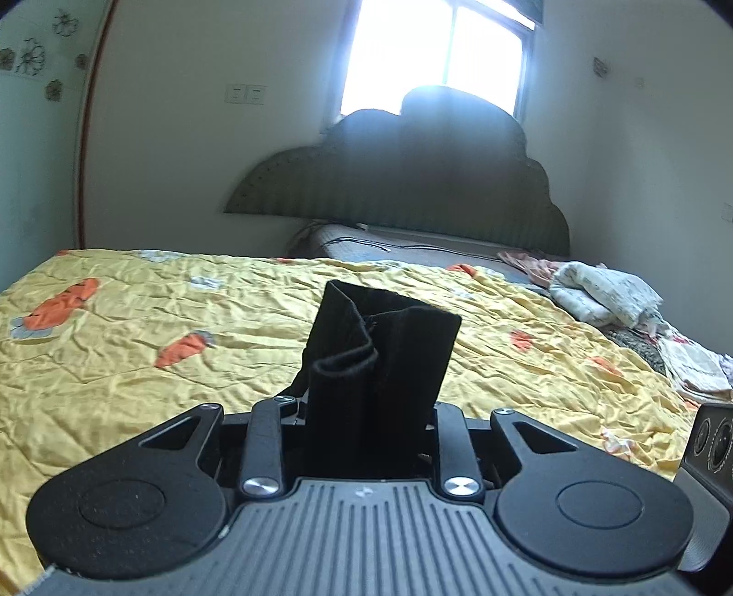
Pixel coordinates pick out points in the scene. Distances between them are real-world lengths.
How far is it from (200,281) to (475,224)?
1.491 metres

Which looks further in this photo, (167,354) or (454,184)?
(454,184)

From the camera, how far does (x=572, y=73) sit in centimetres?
152.7

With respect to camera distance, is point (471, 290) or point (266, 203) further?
point (266, 203)

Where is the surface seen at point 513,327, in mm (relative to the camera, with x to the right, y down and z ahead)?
(310, 41, 656)

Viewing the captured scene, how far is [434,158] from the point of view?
151.6cm

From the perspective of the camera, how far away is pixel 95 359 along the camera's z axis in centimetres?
32.9

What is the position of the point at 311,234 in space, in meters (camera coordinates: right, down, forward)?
(-0.213, -0.301, 1.379)

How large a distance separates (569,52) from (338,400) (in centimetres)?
257.9

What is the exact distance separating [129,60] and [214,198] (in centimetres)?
83.9

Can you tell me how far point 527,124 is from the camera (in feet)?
5.321

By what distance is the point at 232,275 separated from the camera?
0.664 meters

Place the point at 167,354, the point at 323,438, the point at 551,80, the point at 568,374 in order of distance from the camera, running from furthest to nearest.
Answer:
the point at 551,80 → the point at 568,374 → the point at 167,354 → the point at 323,438

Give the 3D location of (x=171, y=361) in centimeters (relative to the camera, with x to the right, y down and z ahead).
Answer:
(-23.9, 6.8, 37.4)

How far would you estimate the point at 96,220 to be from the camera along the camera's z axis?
1195 mm

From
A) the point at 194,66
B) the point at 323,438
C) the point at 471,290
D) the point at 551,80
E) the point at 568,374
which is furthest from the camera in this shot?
the point at 551,80

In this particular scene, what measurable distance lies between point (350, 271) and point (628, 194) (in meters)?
1.960

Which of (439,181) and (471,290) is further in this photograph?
(439,181)

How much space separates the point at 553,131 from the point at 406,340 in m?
2.265

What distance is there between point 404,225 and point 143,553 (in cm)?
165.1

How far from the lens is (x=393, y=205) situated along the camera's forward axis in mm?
1556

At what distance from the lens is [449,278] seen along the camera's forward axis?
897 millimetres

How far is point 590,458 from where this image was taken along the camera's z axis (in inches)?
2.41
